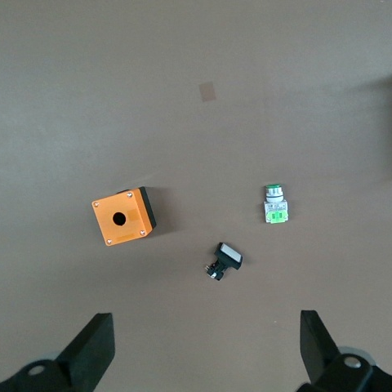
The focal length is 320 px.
The small black switch at (224,260) has a depth from the camera of 0.539m.
The green-tipped switch at (276,207) appears at a camera distance of 0.529m.
To center on the green-tipped switch at (276,207), the arm must translate right.
In the tool frame, the up-or-down offset from the tool line to the green-tipped switch at (276,207) is 0.018m up.
